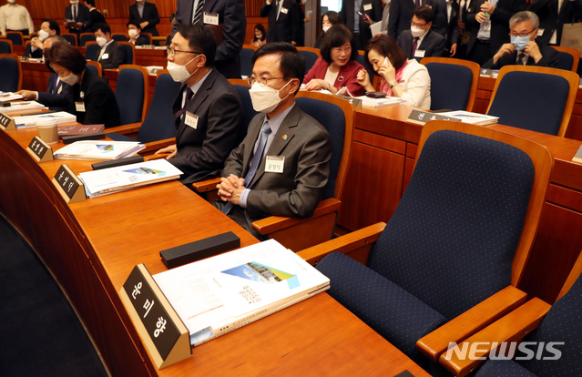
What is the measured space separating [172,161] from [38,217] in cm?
75

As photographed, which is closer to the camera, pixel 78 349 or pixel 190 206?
pixel 190 206

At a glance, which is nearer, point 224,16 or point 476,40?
point 224,16

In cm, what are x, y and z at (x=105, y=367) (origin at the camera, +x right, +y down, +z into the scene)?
(-73, 70, 162)

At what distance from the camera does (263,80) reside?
1694 millimetres

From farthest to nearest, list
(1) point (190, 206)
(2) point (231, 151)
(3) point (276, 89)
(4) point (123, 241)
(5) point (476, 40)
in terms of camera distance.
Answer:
(5) point (476, 40), (2) point (231, 151), (3) point (276, 89), (1) point (190, 206), (4) point (123, 241)

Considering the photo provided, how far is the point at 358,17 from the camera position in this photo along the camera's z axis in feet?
20.0

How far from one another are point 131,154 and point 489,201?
1.52 metres

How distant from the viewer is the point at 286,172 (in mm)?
1611

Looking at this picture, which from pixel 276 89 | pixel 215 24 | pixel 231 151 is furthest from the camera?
pixel 215 24

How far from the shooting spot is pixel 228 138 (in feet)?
6.75

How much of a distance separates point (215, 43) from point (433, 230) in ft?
5.07

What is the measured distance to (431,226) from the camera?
123cm

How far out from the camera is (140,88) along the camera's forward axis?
295cm

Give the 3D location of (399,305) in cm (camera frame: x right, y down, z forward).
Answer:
(28, 30, 107)

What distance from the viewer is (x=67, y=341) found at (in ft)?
5.87

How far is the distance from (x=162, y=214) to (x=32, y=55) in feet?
21.2

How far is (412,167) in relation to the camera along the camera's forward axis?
80.4 inches

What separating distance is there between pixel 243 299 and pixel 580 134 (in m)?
3.12

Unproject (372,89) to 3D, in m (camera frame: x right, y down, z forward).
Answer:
(0.59, -0.72, 3.00)

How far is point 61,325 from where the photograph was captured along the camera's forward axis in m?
1.89

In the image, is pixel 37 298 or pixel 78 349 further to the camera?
pixel 37 298

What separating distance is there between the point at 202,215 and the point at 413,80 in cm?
194
